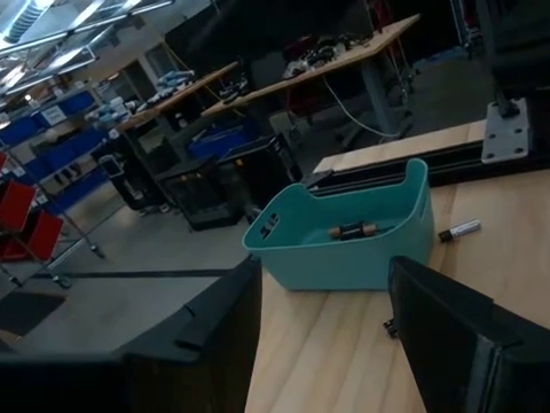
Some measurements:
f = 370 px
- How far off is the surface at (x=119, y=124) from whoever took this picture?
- Approximately 3.44m.
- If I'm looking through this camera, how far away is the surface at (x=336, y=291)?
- Approximately 0.41m.
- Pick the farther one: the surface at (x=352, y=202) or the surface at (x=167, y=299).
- The farther one is the surface at (x=167, y=299).
